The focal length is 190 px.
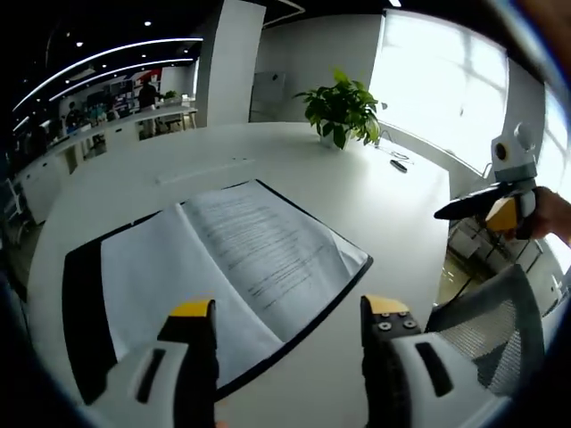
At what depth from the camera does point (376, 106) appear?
2.297 ft

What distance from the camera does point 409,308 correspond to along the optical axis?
208 millimetres

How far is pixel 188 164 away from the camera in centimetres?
49.1

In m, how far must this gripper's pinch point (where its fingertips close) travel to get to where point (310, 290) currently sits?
0.111

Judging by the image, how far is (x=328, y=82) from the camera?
216.9cm

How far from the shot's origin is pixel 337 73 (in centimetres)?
67.8

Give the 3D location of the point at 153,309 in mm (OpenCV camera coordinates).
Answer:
(-160, 114, 160)

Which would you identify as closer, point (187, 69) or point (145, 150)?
point (145, 150)

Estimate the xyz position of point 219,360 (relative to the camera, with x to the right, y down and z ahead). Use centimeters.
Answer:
(-6.8, 14.6, 13.6)

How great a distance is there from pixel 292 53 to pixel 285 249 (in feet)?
11.248

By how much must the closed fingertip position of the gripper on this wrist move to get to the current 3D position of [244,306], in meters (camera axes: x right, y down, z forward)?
(-0.053, 0.045, 0.074)

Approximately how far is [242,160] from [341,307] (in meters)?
0.490

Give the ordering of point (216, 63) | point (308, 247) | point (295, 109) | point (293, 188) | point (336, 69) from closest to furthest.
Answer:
point (308, 247), point (293, 188), point (336, 69), point (216, 63), point (295, 109)

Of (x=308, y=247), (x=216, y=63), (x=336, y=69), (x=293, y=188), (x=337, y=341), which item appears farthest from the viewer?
(x=216, y=63)

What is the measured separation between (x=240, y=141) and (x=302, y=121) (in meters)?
2.372

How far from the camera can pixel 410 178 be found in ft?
2.264

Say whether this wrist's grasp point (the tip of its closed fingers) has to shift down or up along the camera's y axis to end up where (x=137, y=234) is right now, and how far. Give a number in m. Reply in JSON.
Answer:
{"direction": "up", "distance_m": 0.025}

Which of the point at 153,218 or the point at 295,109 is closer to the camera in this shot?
the point at 153,218

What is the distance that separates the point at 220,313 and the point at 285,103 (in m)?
3.285

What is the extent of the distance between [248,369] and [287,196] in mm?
336

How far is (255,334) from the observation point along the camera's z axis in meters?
0.165

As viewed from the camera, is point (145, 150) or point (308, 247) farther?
point (145, 150)

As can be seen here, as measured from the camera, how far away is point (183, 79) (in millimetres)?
4425

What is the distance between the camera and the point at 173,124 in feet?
10.566

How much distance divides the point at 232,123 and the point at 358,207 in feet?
9.463

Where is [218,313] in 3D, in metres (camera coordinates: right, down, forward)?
(-0.078, 0.110, 0.177)

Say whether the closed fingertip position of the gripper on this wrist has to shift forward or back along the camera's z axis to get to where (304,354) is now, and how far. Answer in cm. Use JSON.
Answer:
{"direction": "forward", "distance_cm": 4.3}
